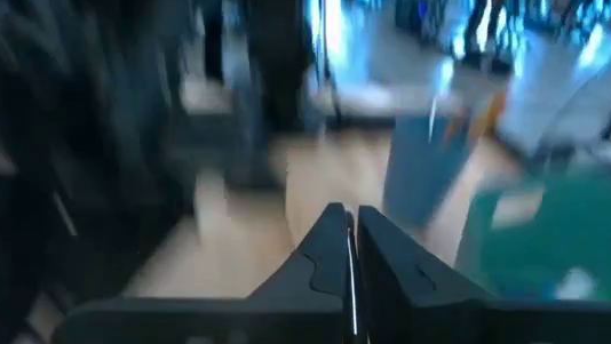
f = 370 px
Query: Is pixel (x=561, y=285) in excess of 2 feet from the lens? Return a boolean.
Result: False
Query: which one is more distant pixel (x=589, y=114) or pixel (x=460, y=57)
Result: Pixel (x=460, y=57).
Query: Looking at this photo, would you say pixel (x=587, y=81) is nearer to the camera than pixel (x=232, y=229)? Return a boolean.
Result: False
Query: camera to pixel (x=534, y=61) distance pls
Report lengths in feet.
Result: 13.1 feet.
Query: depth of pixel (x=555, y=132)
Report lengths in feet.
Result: 9.4 feet.
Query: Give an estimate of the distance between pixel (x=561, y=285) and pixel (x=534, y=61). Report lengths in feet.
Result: 14.9 feet.
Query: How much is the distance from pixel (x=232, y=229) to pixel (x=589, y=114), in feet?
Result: 13.2 feet.
